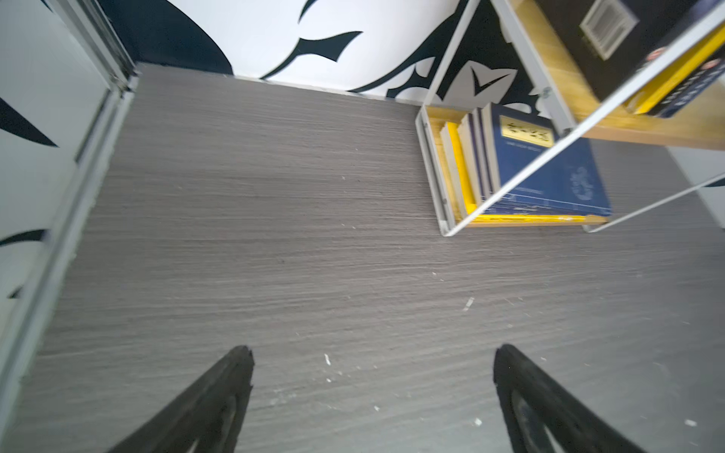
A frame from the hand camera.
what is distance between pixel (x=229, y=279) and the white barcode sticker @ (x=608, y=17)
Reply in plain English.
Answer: Going straight from pixel (x=229, y=279) to the white barcode sticker @ (x=608, y=17) covers 39.8 cm.
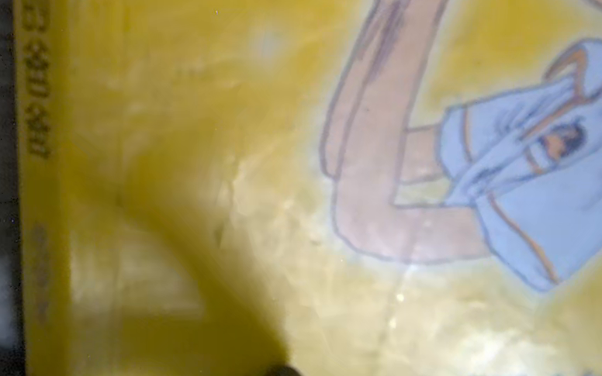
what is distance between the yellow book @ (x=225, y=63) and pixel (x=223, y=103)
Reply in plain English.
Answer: Going straight from the yellow book @ (x=225, y=63) to pixel (x=223, y=103) covers 0.5 cm.
